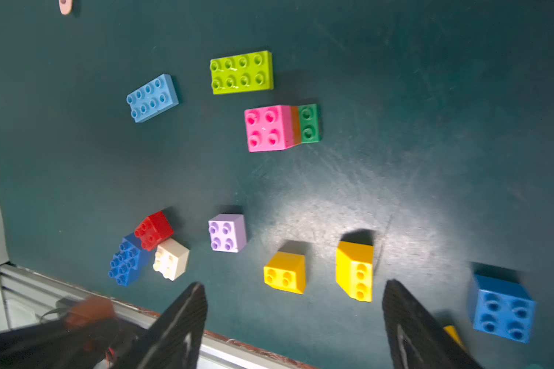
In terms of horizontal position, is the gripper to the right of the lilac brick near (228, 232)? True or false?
True

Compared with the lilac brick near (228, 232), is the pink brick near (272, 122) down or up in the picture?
Up

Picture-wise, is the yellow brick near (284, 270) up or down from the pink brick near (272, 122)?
Down

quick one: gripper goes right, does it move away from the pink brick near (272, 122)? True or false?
True

